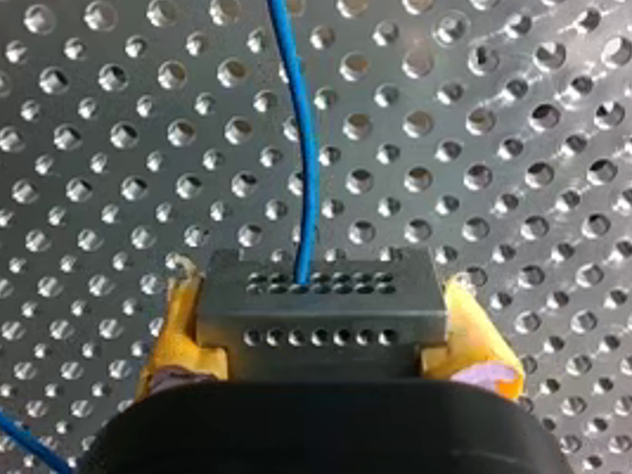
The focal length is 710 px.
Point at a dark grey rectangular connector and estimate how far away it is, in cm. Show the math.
Location: (344, 325)
Opposite edges: (197, 316), (445, 313)
Apparent span = √((445 − 197)² + (316 − 313)²) = 248 px
Physical span ≈ 4.2 cm
Depth = focal length × physical span ÷ apparent span = 710 × 4.2 ÷ 248 = 12.0 cm
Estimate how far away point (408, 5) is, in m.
0.22
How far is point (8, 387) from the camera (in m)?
0.30
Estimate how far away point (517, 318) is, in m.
0.27
